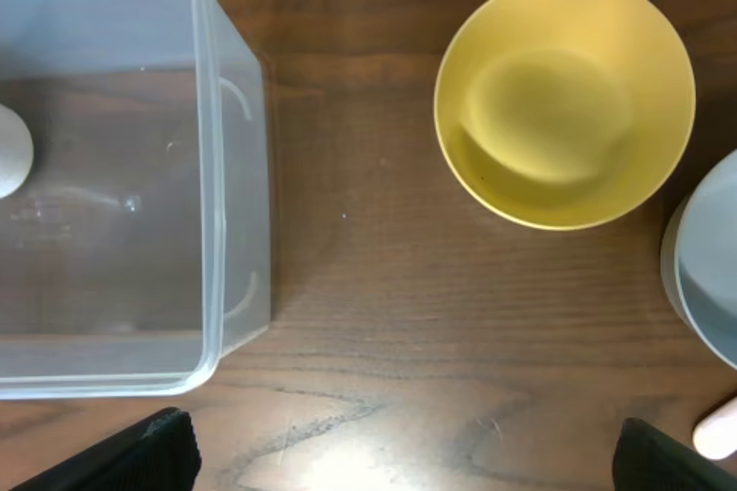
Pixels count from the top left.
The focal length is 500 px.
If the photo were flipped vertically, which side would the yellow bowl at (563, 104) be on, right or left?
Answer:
Right.
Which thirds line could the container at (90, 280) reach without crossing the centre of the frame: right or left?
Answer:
Left.
